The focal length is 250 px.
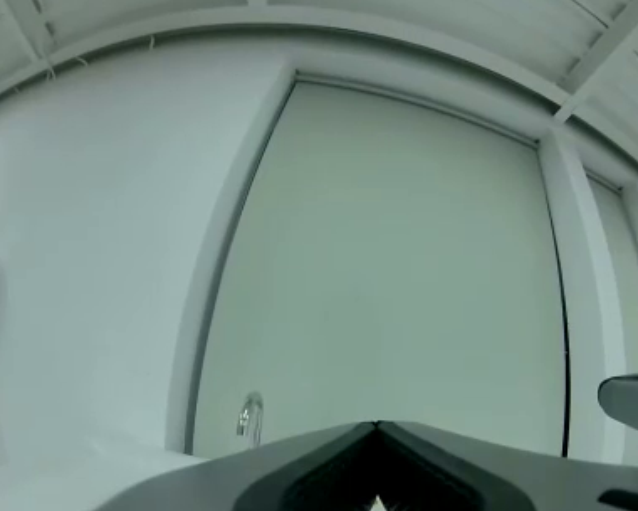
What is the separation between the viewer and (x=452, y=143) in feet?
3.765

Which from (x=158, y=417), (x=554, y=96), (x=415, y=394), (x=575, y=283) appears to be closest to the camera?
(x=158, y=417)

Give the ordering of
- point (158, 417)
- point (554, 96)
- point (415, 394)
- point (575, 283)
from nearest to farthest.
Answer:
point (158, 417) → point (415, 394) → point (575, 283) → point (554, 96)

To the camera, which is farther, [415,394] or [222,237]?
[222,237]

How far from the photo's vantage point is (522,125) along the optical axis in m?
1.154

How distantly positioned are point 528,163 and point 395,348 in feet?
4.407

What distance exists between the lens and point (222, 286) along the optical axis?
2.777 feet

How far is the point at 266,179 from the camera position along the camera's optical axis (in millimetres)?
1019

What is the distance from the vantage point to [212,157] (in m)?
0.879

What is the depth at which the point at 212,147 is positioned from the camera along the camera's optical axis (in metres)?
0.898

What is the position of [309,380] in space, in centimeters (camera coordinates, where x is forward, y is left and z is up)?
(72.2, 4.0, -37.5)

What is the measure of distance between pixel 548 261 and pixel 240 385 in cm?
138.1

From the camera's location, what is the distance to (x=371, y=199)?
0.984m

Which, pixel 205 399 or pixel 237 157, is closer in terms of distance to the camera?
pixel 205 399

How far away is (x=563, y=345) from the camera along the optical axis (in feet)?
2.407

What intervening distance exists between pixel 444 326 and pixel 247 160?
0.957 meters

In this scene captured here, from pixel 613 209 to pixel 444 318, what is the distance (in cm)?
174.5

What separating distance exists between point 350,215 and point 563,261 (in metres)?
1.095

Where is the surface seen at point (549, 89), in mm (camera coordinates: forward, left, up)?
(981, -1231, 1036)

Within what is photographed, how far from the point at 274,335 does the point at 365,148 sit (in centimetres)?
85.3

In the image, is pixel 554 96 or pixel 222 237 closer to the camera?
pixel 222 237

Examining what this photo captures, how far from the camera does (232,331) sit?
78.6 cm

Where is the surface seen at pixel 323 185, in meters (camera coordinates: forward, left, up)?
(1.007, -0.012, 0.273)
